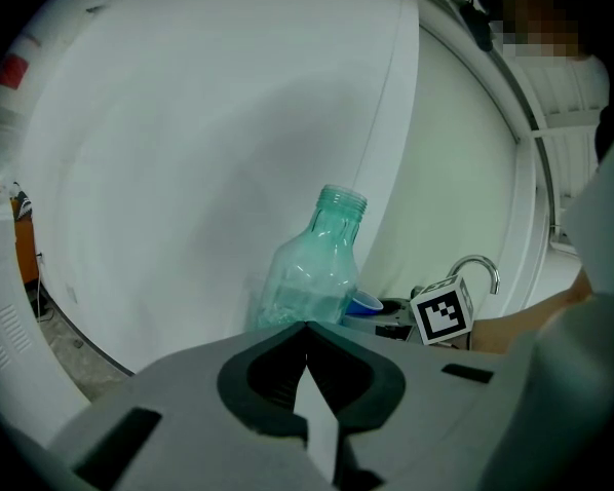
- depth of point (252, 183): 283 mm.
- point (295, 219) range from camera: 309 mm.
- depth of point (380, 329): 193 mm.
